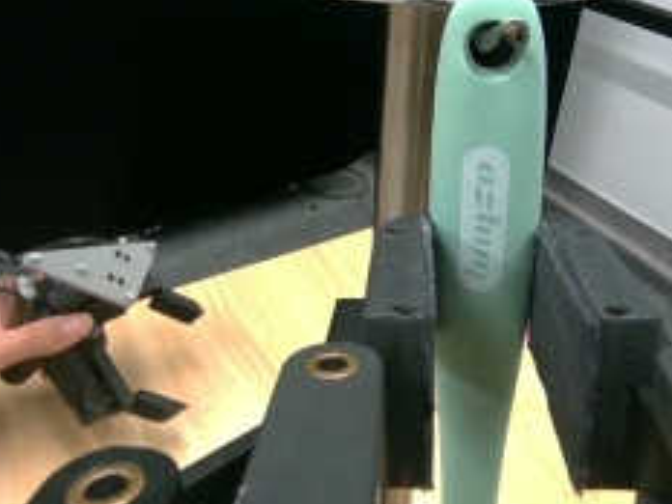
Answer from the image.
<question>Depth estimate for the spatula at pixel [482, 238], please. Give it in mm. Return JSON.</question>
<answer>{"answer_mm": 95}</answer>
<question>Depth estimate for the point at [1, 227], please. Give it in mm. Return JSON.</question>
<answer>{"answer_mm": 1530}</answer>
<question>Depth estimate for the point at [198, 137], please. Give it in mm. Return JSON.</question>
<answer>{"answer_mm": 1673}</answer>
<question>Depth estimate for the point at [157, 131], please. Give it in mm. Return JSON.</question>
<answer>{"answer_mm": 1605}</answer>
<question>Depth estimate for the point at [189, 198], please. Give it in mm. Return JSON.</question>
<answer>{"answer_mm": 1757}</answer>
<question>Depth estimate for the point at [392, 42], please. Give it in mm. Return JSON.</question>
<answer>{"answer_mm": 148}</answer>
